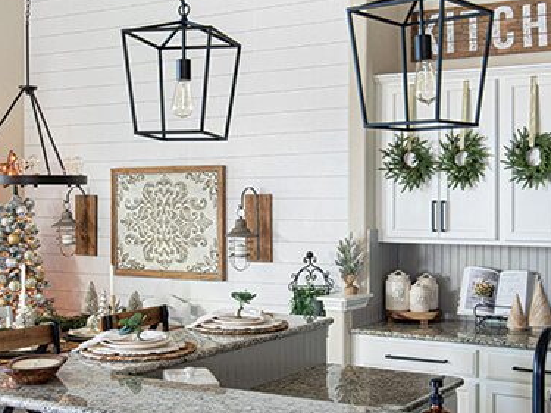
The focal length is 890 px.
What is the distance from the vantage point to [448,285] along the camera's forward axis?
5.39 m

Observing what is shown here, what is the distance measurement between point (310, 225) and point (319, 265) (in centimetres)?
25

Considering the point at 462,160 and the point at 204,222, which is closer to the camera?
the point at 462,160

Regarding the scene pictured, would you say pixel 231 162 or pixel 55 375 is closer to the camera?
pixel 55 375

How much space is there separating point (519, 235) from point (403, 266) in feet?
2.90

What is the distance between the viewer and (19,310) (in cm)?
532

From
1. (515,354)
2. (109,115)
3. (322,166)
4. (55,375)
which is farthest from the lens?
(109,115)

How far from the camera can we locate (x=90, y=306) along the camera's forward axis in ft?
18.6

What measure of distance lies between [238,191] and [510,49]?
1.95 m

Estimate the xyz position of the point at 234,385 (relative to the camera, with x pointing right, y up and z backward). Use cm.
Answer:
(-15, -66, -328)

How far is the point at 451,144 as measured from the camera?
4981 millimetres

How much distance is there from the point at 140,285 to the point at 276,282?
1.16 meters

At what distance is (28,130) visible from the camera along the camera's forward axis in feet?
22.6

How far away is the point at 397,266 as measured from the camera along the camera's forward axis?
552 centimetres

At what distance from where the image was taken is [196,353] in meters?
2.99

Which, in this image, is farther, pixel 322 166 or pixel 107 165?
pixel 107 165

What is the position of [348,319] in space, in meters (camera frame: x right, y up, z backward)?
(0.42, -0.64, -5.03)

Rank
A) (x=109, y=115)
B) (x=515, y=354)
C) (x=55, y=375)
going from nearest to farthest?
1. (x=55, y=375)
2. (x=515, y=354)
3. (x=109, y=115)

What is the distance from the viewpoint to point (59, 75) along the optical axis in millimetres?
6691

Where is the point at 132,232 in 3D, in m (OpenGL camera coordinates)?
(-1.02, -0.19, -6.35)

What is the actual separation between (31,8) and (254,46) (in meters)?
2.06

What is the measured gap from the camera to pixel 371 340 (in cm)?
502

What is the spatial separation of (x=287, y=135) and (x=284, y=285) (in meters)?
0.96
